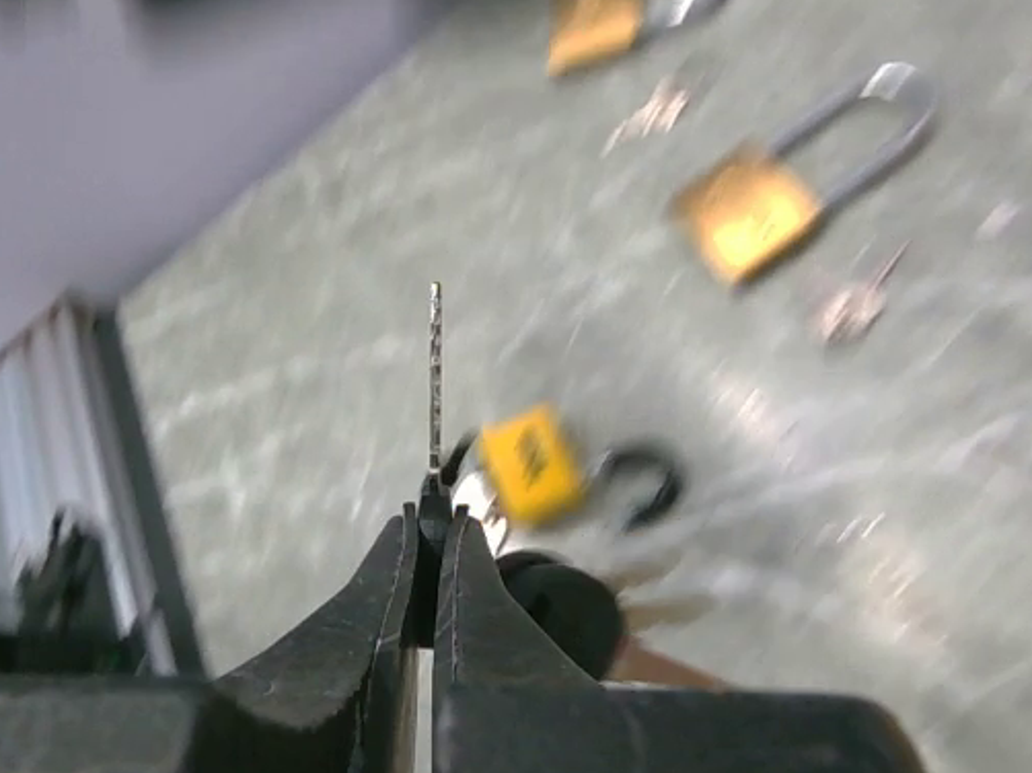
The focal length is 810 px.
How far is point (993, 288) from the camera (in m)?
0.318
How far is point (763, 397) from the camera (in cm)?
34.7
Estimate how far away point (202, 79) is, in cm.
52.0
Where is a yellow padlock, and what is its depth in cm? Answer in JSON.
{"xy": [749, 210], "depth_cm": 36.2}
